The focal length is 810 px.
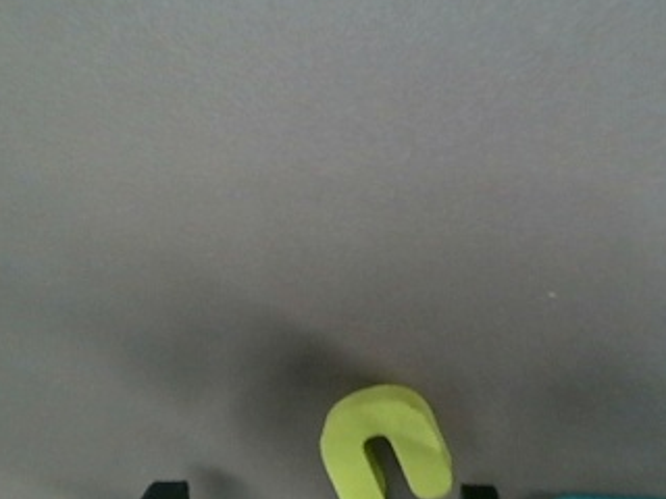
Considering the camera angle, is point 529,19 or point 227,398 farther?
point 227,398

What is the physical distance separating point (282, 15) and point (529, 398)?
0.09 metres

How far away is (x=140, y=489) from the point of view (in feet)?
0.59

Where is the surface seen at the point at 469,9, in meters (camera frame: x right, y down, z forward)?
(0.025, -0.045, 0.148)

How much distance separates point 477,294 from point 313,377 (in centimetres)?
3.8

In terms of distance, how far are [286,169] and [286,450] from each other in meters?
0.06

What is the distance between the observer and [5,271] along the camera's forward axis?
171mm

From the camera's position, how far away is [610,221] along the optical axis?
0.15m

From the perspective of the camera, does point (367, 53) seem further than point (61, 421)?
No

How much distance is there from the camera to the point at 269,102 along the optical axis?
157 mm

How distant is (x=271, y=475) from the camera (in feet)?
0.57

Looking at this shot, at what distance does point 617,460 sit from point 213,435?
0.09 meters

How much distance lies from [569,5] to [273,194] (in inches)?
2.63

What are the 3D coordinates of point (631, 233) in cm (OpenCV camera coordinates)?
(5.8, -0.3, 15.4)

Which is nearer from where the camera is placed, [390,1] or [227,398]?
[390,1]

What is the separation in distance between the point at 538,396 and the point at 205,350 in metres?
0.07

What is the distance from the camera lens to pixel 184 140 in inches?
6.30

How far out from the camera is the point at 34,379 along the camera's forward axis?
0.576ft

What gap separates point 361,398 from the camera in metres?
0.16

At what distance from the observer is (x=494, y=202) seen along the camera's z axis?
0.512 ft

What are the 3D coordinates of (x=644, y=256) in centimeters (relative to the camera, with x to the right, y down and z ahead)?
(6.1, 0.1, 15.5)
